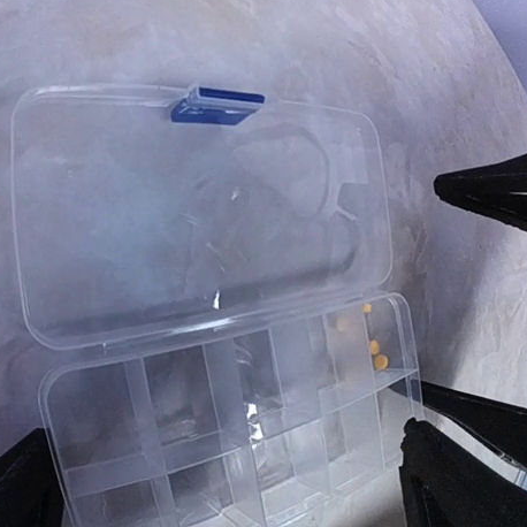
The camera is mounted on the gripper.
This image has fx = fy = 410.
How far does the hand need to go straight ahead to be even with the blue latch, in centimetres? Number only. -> 7.8
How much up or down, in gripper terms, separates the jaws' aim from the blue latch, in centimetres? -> 7.4 up
